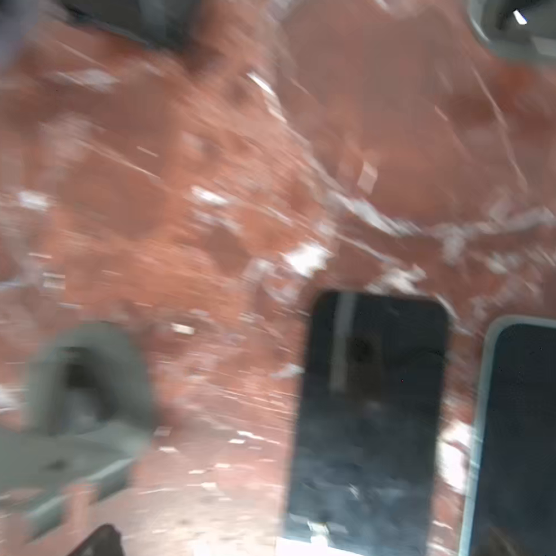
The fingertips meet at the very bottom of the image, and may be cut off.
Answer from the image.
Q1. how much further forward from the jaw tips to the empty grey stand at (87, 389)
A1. roughly 114 millimetres

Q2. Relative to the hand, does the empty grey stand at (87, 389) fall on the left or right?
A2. left

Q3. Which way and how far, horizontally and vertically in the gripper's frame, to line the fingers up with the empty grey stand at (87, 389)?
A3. left by 113 millimetres, then down by 37 millimetres

